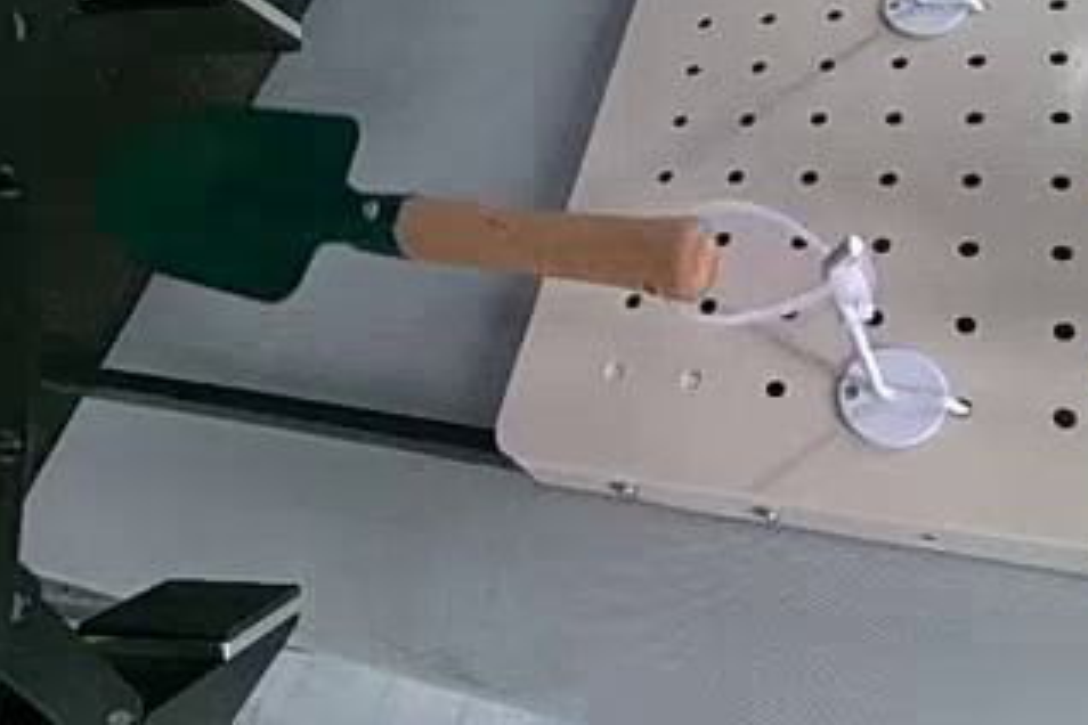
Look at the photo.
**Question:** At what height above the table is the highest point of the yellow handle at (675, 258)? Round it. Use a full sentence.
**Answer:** Measured up from the table, the highest point of the yellow handle at (675, 258) is at 0.13 m.

